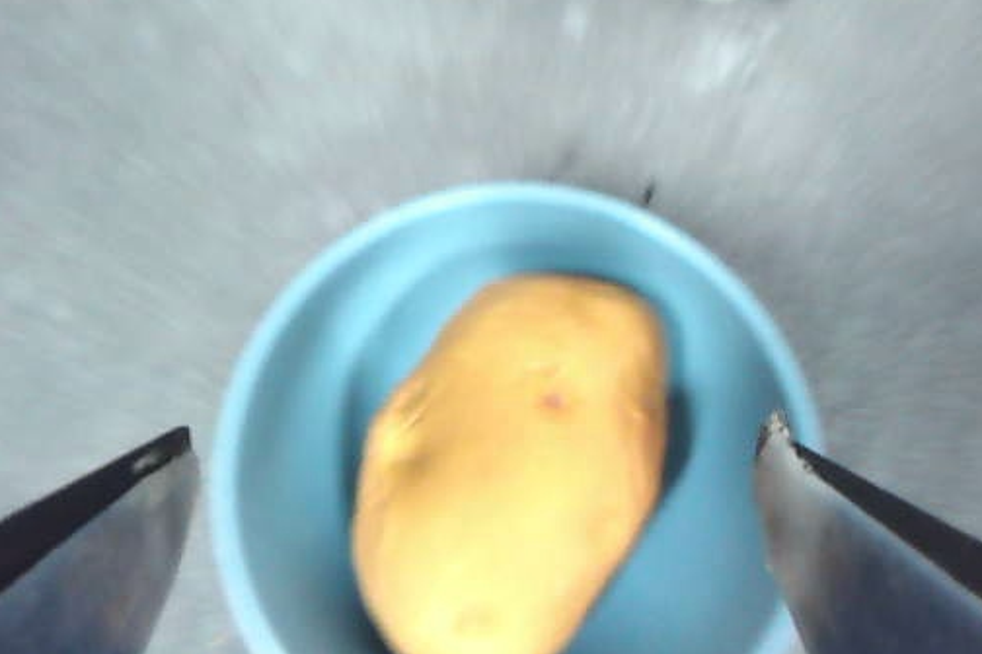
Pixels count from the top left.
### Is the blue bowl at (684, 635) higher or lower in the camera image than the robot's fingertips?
Lower

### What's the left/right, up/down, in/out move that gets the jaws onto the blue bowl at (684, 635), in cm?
Right 4.6 centimeters / down 7.0 centimeters / forward 3.6 centimeters

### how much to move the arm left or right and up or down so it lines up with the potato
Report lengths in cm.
Right 0.8 centimeters / down 2.4 centimeters

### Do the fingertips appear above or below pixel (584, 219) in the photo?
Below

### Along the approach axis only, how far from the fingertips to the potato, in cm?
3.7 centimeters

